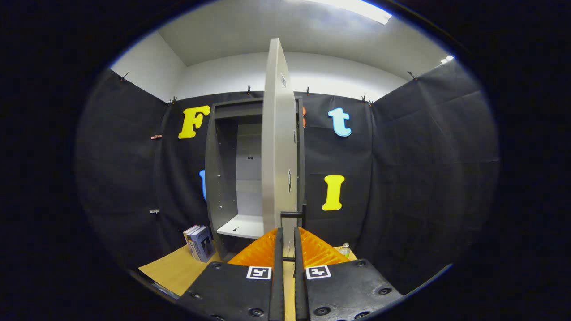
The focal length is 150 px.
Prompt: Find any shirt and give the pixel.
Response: I'd need a view that shows the shirt, and this one doesn't.

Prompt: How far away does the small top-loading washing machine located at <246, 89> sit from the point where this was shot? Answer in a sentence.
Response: I'd need a view that shows the small top-loading washing machine, and this one doesn't.

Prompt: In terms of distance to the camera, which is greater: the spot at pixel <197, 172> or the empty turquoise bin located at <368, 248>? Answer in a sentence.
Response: I don't see an empty turquoise bin.

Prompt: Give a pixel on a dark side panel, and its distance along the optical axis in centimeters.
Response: <218, 177>, 58.7 cm

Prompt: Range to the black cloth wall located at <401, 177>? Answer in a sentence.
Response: Measured from the camera, the black cloth wall located at <401, 177> is 77.4 cm away.

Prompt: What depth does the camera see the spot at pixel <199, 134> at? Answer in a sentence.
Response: Along the camera's viewing axis, the spot at pixel <199, 134> is 97.8 cm out.

